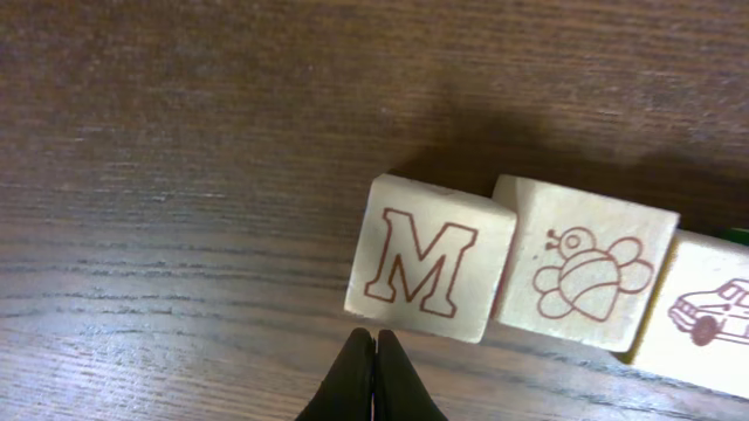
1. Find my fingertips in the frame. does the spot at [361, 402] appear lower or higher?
lower
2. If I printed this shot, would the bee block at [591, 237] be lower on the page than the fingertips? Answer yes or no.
no
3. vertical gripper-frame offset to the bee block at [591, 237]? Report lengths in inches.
up: 1.4 in
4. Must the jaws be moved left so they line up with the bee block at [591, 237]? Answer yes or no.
no
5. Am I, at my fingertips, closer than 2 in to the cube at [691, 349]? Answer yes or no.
no
